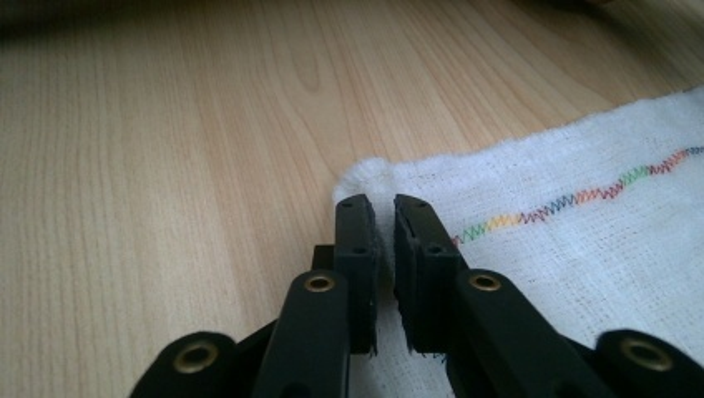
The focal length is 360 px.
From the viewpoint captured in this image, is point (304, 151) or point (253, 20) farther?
point (253, 20)

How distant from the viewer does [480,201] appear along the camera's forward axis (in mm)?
126

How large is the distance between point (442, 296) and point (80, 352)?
0.308 feet

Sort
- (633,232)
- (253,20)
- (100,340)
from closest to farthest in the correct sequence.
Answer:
(100,340) < (633,232) < (253,20)

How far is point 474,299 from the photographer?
62mm

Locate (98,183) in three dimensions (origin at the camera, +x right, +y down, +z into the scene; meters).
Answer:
(-0.080, -0.005, 0.114)

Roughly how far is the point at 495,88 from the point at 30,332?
176 millimetres

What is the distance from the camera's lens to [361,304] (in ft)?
0.24

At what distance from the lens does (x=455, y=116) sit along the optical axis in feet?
0.47

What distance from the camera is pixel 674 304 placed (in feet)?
0.32

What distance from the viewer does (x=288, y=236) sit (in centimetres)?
11.4

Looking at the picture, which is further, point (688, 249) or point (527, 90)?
point (527, 90)

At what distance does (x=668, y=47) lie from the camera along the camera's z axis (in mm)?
176

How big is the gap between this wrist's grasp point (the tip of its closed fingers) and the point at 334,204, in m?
0.02

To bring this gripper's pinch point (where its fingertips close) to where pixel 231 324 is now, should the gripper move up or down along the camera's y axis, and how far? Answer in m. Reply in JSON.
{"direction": "down", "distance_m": 0.029}

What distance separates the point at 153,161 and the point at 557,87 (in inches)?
6.43

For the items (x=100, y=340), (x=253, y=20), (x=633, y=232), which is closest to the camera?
(x=100, y=340)

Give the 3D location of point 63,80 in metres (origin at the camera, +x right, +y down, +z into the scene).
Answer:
(-0.104, -0.043, 0.129)

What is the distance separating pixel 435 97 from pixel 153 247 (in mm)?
115

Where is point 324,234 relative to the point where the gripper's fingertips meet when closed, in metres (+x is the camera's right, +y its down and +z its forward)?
(-0.017, 0.005, 0.003)

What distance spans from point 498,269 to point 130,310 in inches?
3.99

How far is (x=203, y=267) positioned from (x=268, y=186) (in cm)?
3.2

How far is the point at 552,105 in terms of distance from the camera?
151mm

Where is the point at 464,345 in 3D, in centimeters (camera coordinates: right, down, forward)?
(2.1, 2.7, 6.6)

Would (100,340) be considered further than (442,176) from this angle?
No

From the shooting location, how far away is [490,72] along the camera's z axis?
155mm

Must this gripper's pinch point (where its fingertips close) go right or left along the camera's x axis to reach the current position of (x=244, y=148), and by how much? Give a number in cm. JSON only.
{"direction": "left", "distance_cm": 4.6}
